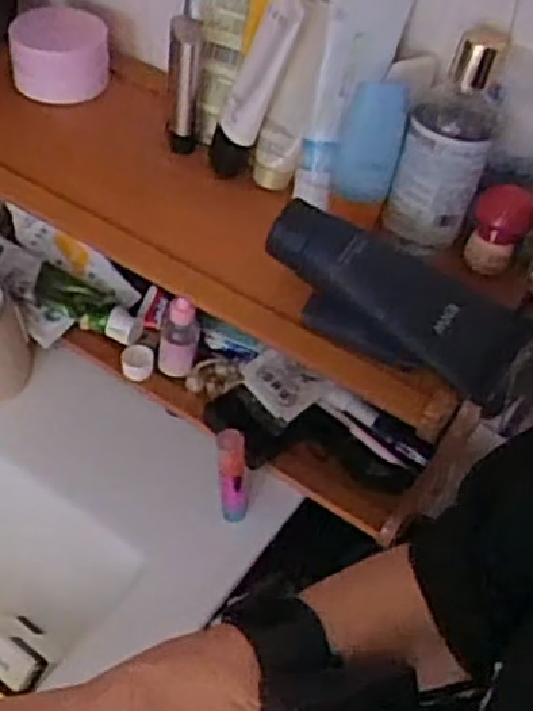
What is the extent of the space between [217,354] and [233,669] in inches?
16.60

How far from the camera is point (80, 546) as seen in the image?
27.06 inches

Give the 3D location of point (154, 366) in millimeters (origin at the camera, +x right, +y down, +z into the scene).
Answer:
(-97, 10, 760)

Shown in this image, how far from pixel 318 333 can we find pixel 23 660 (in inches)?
13.21

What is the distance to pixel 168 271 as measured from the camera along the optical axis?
2.050 feet

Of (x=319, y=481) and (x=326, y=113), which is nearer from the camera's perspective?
(x=326, y=113)

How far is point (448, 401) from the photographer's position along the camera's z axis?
1.828 feet

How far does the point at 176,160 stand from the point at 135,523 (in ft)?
0.927

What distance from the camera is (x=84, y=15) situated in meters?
0.723

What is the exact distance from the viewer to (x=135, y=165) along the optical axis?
682 mm

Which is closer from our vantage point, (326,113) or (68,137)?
(326,113)

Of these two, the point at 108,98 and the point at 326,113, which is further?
the point at 108,98

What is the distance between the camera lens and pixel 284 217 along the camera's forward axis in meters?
0.574

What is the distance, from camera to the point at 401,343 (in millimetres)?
561

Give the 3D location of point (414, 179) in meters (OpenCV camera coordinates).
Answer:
(0.096, -0.114, 0.598)

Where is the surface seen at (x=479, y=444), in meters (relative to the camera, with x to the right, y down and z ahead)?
(0.161, 0.068, 0.676)

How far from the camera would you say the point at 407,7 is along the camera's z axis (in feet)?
1.997

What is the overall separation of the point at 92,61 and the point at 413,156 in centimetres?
28.3

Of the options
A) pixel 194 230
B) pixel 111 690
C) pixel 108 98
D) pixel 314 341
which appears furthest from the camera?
pixel 108 98

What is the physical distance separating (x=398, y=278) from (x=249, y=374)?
7.70 inches

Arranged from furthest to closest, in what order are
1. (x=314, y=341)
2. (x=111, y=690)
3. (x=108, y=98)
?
1. (x=108, y=98)
2. (x=314, y=341)
3. (x=111, y=690)

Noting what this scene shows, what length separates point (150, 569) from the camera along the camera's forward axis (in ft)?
2.157

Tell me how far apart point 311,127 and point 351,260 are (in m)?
0.118
